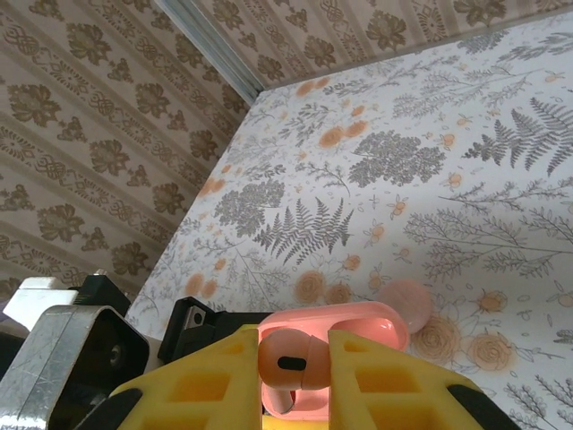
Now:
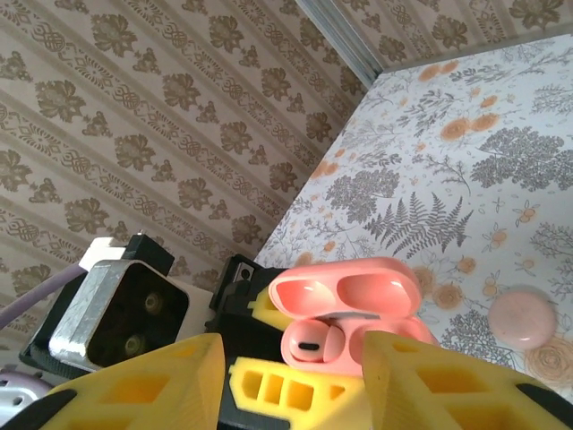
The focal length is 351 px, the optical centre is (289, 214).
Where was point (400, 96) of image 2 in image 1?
[281, 110]
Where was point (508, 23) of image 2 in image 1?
[366, 44]
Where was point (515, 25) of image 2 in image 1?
[372, 46]
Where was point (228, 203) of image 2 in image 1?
[105, 231]
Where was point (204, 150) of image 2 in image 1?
[70, 173]
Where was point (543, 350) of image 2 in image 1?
[425, 331]
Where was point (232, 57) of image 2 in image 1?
[98, 70]
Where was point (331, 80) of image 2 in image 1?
[213, 97]
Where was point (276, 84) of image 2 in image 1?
[153, 100]
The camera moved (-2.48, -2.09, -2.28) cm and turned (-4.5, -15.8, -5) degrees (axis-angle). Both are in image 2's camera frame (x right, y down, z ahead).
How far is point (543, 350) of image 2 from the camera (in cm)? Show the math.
Same point in image 1: (425, 331)
Lens distortion: small
Without the rotation = (425, 331) rotated by (4.5, 15.8, 5) degrees = (535, 334)
Disparity in y = 334 - 350 = -16 px
Pixels from centre = 334 - 214 = 120 px
Depth = (focal length * move down - pixels from centre * move ahead) / disparity = (351 * (-2.09) - 120 * (-2.28)) / (-16) = (-733.59 - (-273.6)) / (-16) = -459.99 / (-16) = 28.7 cm
